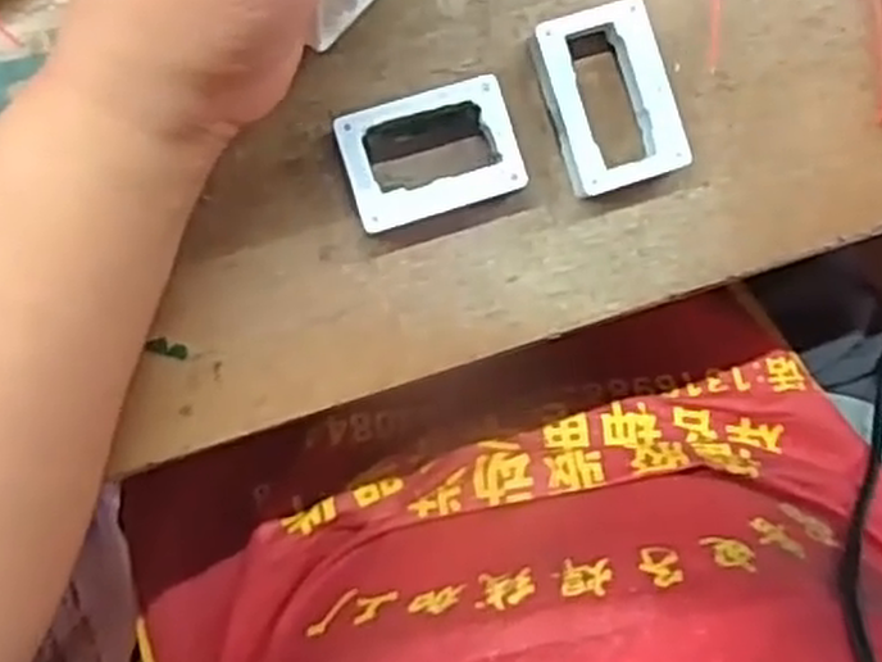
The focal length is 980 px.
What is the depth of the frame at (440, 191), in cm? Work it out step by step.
Edge pixels: (346, 178), (513, 127)
Physical size ≈ 5.9 cm
Size in the image = √((513 - 346)² + (178 - 127)²) = 175 px
Distance from the camera = focal length · physical size / size in the image = 980 · 5.9 / 175 = 33.0 cm
